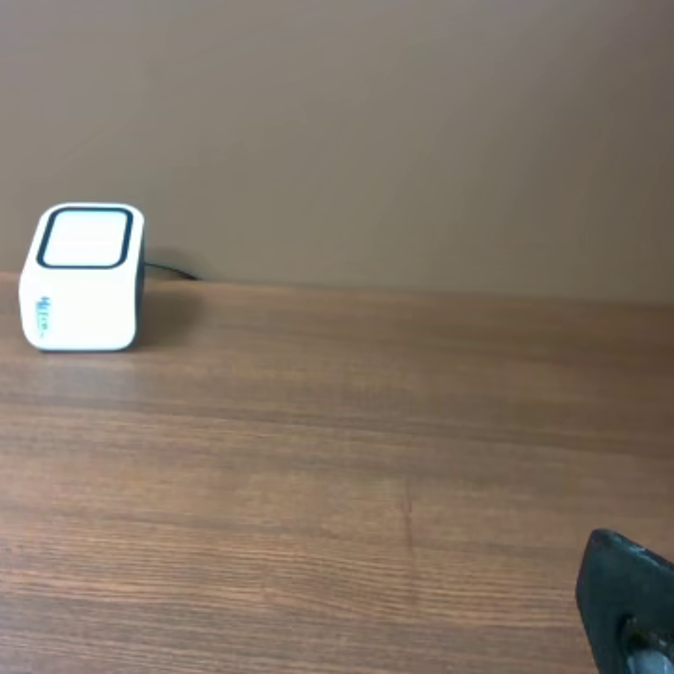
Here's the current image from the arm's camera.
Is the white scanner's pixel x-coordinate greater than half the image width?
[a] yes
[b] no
[b]
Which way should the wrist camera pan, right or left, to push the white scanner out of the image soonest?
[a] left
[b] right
[b]
